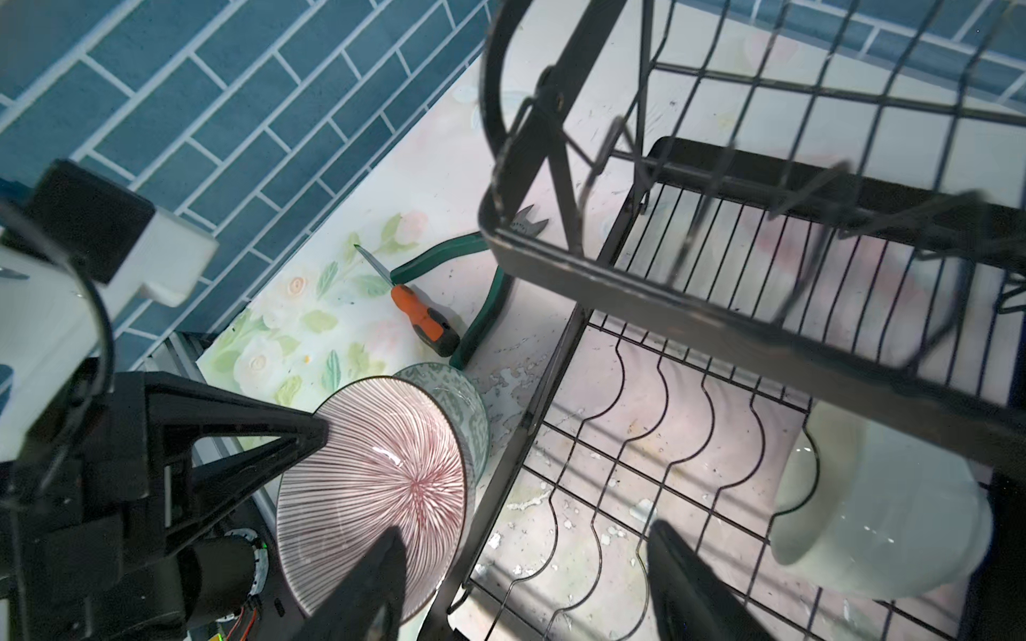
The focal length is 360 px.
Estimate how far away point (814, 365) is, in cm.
7.1
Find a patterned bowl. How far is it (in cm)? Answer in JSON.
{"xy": [390, 473], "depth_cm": 22.8}
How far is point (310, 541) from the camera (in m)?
0.201
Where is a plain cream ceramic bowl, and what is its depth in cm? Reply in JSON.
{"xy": [888, 532], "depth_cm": 16.3}
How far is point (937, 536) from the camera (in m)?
0.162
